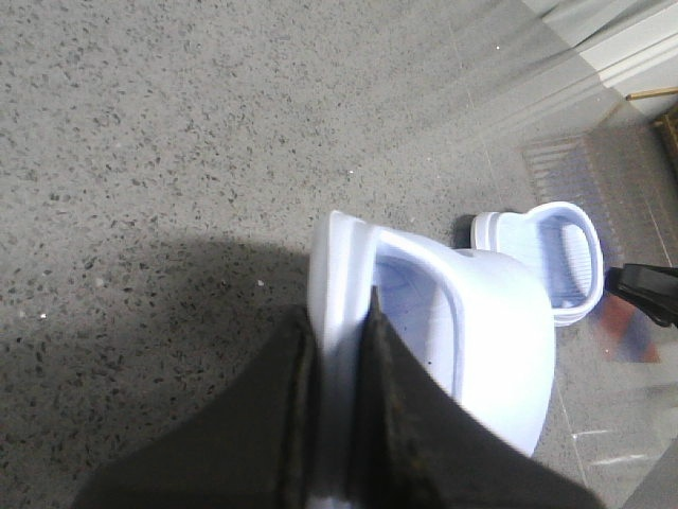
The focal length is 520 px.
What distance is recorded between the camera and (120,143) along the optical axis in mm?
207

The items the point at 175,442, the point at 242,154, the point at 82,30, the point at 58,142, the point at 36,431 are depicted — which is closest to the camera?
the point at 175,442

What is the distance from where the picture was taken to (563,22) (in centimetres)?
84.6

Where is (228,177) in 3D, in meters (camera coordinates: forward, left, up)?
(0.243, 0.052, 0.025)

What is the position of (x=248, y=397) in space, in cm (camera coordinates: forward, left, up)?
(8.0, 1.4, -2.6)

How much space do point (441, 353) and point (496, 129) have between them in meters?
0.406

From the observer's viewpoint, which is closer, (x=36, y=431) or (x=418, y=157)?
(x=36, y=431)

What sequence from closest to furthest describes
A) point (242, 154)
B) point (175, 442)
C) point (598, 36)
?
point (175, 442) < point (242, 154) < point (598, 36)

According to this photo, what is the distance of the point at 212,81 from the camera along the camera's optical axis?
25.6cm

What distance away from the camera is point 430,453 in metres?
0.067

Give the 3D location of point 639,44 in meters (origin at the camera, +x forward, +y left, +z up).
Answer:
(0.914, -0.522, 0.326)

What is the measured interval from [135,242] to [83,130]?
1.82 inches

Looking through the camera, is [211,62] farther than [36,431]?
Yes

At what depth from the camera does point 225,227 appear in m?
0.231

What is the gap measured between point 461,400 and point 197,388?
101 mm

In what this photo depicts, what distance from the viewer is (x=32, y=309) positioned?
165 mm

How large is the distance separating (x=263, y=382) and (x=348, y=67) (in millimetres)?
302

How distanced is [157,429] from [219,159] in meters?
0.119

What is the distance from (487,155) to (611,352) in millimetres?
259

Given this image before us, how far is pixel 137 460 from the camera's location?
0.198 ft

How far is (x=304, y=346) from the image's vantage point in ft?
0.342

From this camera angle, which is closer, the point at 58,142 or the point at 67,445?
the point at 67,445

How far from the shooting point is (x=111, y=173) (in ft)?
0.657
